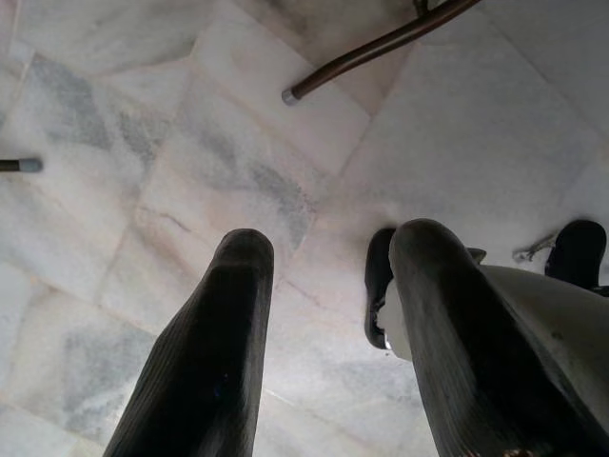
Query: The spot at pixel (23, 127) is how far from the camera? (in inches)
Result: 26.3 inches
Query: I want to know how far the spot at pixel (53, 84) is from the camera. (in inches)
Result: 25.8 inches
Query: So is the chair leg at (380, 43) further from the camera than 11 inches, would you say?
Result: yes
